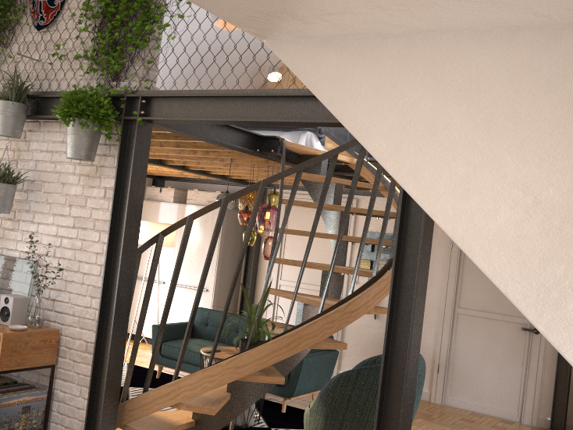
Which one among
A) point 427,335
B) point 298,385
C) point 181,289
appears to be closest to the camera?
point 298,385

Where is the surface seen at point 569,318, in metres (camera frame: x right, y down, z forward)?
(0.50, 0.18, 1.22)

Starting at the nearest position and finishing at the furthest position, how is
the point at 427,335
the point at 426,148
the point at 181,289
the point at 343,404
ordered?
the point at 426,148, the point at 343,404, the point at 427,335, the point at 181,289

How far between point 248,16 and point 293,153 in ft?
14.8

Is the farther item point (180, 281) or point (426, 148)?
point (180, 281)

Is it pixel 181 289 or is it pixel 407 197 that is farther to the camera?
pixel 181 289

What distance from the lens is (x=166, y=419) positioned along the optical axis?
464 cm

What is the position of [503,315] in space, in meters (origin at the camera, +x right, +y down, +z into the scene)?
(2.43, 1.13, 7.70)

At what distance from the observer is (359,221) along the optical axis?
28.7 feet

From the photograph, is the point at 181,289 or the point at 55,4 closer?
the point at 55,4

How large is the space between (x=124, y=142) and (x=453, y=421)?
15.6 feet

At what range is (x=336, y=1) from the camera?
1289 millimetres

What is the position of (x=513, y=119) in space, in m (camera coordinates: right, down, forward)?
(0.43, -0.18, 1.30)

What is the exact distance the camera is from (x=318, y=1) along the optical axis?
1296 mm

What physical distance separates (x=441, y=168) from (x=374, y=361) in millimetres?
4555

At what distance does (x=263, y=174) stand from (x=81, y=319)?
3832mm

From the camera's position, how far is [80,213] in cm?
460

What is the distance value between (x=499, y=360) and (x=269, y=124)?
5.04m

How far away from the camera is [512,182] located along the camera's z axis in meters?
1.29

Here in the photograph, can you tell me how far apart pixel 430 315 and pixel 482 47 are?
7.12 metres

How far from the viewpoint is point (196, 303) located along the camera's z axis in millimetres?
4282

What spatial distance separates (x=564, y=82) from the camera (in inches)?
49.5

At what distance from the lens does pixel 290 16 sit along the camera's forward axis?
1.41 metres
